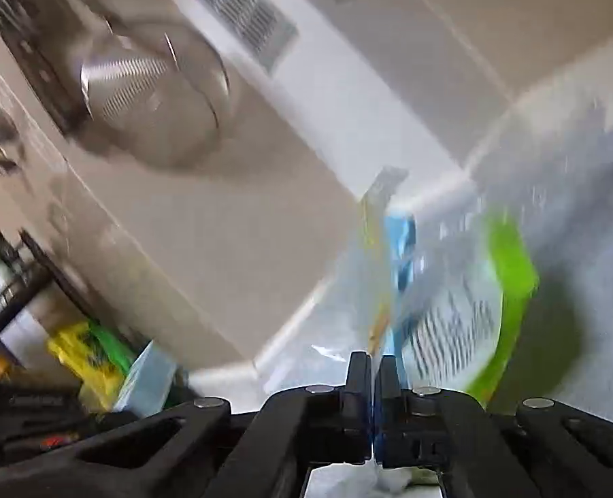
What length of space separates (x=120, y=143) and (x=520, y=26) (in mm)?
434

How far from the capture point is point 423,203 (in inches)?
20.55

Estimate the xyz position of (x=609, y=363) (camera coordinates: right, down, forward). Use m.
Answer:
(0.137, 0.054, 0.200)

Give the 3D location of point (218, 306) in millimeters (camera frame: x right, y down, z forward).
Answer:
(-87, 56, 494)

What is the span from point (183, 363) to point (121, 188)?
326mm

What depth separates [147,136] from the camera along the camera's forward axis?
19.42 inches

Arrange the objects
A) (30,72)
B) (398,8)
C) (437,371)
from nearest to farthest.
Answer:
(437,371) → (30,72) → (398,8)

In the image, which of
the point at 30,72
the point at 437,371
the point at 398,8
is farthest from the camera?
the point at 398,8

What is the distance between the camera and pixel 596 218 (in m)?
0.30

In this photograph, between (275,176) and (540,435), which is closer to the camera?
(540,435)

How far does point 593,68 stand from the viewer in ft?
1.44

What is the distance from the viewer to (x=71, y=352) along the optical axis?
68.4cm

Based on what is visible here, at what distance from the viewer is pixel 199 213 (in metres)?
0.51

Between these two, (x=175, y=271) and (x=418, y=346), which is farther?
(x=175, y=271)

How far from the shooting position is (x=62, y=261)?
0.78 meters

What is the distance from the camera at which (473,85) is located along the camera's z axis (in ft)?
1.69

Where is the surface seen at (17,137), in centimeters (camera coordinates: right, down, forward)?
(-35.4, -13.2, 53.5)

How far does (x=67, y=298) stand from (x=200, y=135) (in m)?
0.52

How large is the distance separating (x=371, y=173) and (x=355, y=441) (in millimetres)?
479

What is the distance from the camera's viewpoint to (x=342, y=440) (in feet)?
0.31

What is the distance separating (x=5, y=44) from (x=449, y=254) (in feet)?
1.63

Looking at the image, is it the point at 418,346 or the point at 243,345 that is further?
the point at 243,345

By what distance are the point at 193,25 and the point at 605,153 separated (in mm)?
426
